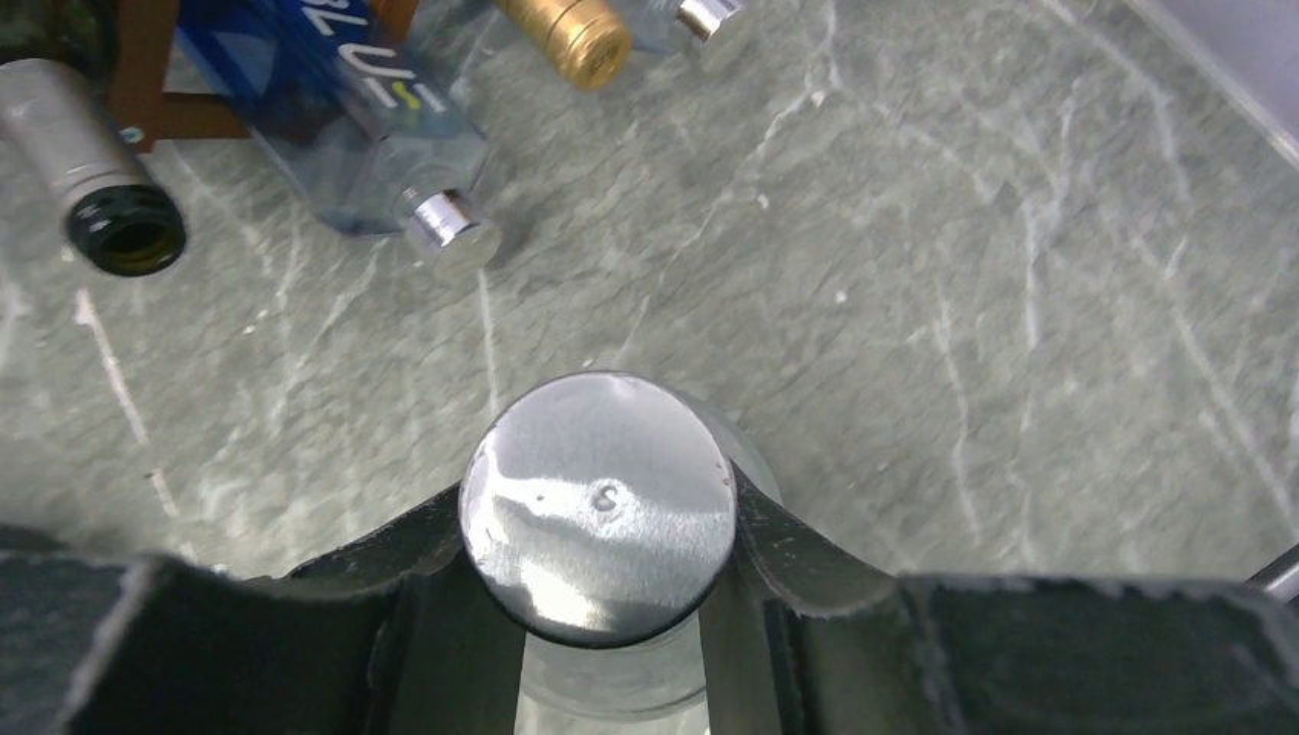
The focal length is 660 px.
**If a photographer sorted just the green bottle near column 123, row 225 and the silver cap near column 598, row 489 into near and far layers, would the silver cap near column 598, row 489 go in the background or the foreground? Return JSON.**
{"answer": "the foreground"}

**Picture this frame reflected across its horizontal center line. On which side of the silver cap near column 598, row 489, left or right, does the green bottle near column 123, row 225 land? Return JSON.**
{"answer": "left"}

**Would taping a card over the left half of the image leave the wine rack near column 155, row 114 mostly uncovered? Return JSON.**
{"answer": "no"}

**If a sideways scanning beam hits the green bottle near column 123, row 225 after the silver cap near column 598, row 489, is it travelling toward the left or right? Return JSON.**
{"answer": "left"}

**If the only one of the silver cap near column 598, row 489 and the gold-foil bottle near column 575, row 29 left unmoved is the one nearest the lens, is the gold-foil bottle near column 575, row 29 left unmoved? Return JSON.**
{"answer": "no"}

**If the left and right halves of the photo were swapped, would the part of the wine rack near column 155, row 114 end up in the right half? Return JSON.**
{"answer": "yes"}

